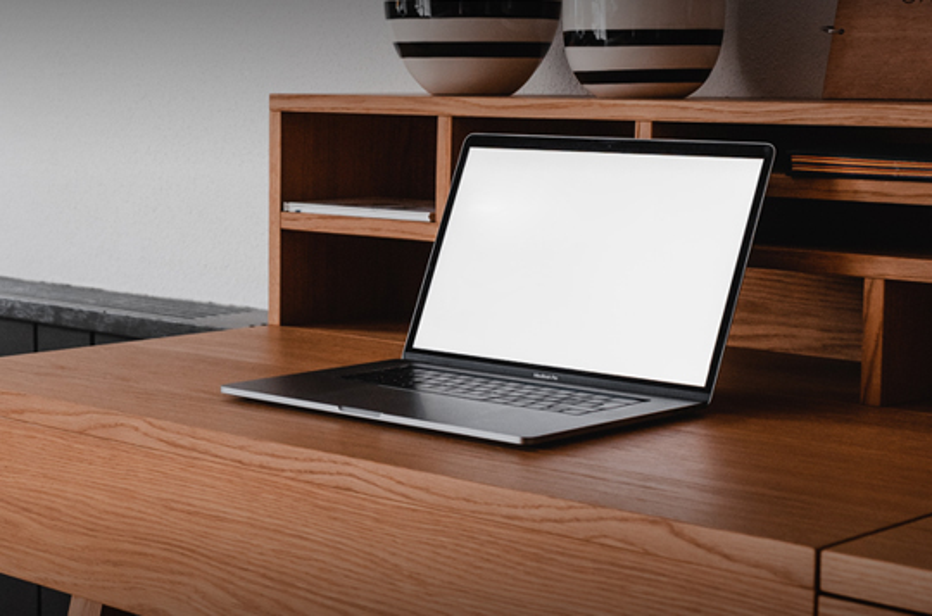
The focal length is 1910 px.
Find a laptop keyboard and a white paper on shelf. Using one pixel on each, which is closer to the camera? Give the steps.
Laptop keyboard: pixel (496, 390), depth: about 163.5 cm
White paper on shelf: pixel (365, 211), depth: about 196.8 cm
Depths: 163.5 < 196.8
Closer to the camera: laptop keyboard
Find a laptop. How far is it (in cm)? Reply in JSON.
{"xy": [563, 290], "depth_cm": 172.2}
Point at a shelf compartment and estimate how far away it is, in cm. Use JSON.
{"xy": [356, 157], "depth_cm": 211.7}
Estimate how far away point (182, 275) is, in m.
2.504
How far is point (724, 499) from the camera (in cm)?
134.4
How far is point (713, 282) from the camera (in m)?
1.643
